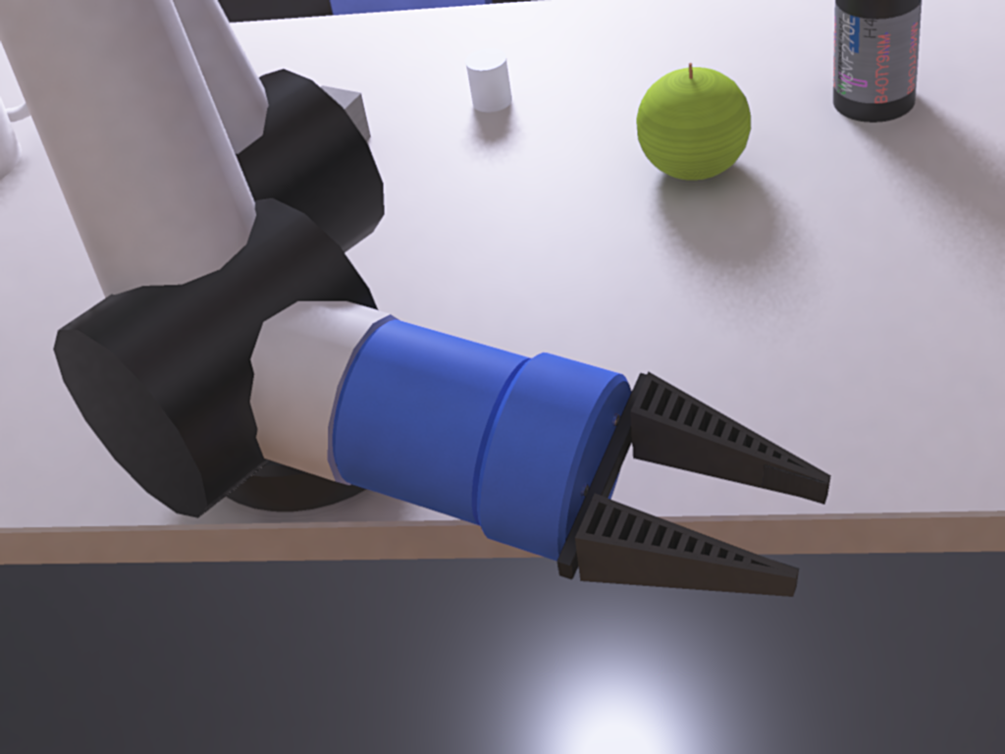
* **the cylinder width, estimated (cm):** 2.7
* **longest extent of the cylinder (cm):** 4.4
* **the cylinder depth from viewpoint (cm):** 104.4
